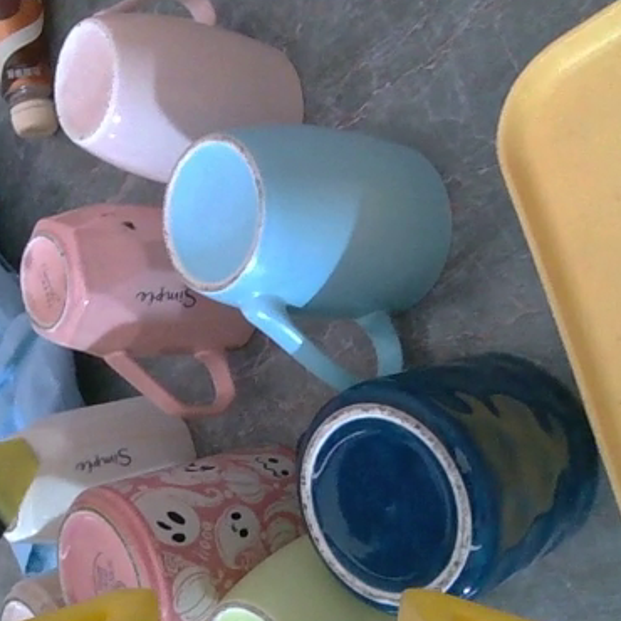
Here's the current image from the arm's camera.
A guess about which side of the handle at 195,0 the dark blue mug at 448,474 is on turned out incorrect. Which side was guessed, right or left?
left
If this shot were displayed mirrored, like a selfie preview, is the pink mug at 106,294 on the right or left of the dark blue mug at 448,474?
right
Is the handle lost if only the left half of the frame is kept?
no
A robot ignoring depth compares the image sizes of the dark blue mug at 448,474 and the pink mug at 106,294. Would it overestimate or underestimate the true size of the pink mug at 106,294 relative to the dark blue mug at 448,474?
underestimate
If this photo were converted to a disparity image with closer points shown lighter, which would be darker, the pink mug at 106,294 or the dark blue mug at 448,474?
the pink mug
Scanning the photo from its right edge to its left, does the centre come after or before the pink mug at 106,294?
before
